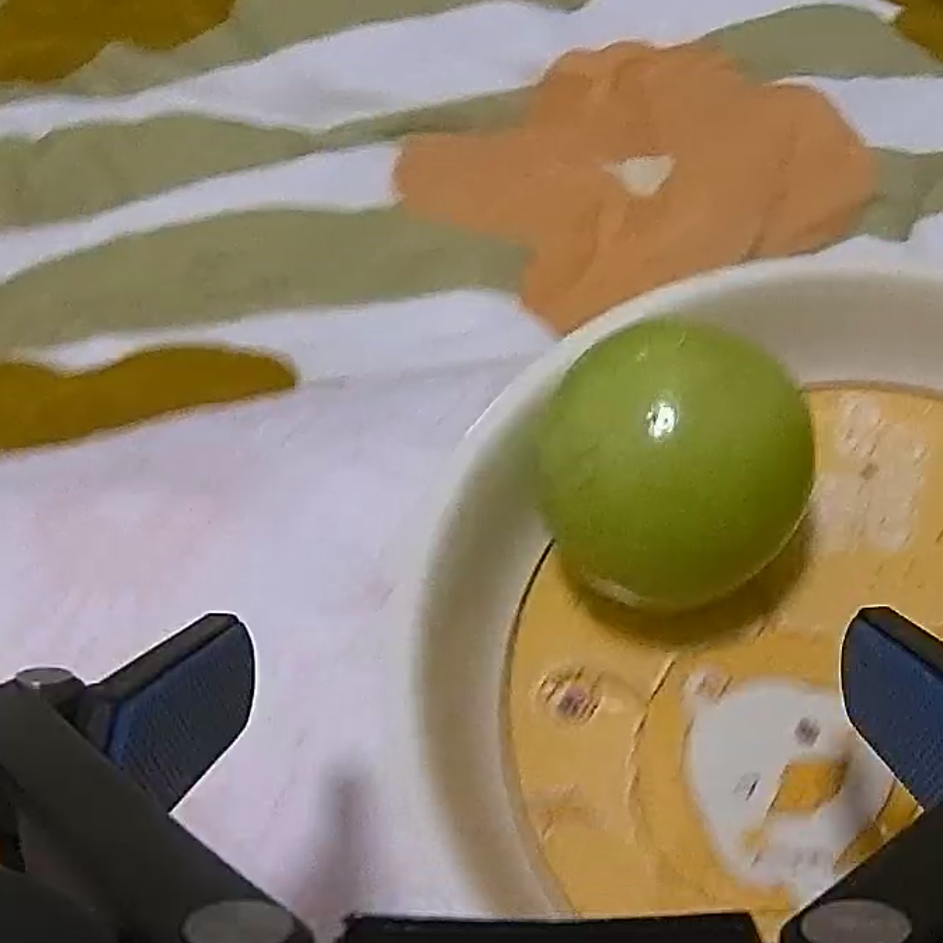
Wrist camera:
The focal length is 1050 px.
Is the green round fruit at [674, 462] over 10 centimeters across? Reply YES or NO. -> NO
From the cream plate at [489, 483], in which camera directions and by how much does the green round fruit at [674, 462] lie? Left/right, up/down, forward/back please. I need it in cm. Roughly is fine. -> 3 right, 1 up and 2 back
